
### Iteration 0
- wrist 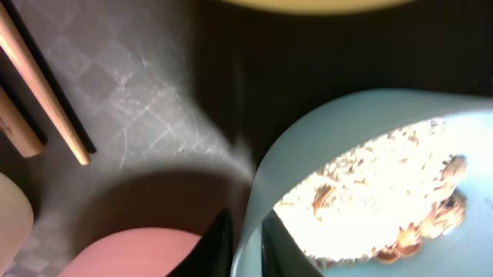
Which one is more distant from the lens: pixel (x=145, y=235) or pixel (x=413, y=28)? pixel (x=145, y=235)
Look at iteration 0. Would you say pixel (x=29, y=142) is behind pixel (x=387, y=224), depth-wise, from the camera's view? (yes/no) No

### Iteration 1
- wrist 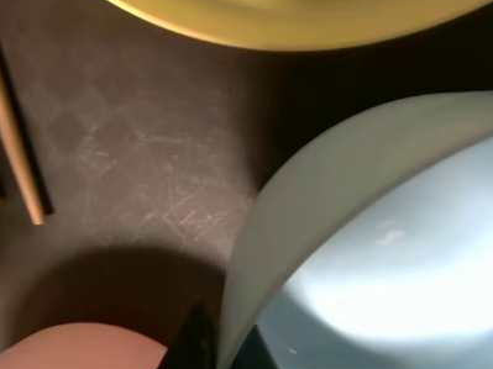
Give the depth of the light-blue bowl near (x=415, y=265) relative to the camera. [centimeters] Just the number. 13.3
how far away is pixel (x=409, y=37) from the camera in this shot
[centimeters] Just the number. 11.5
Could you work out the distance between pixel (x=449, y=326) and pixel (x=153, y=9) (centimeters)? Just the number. 13.6
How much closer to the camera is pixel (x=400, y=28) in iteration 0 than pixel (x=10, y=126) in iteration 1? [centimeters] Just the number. 3.9
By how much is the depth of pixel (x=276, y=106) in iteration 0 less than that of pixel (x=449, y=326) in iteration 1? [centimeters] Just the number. 3.7
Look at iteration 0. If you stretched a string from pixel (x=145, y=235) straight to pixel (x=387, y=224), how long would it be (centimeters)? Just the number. 12.4
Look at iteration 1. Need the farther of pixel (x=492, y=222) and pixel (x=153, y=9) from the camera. pixel (x=492, y=222)
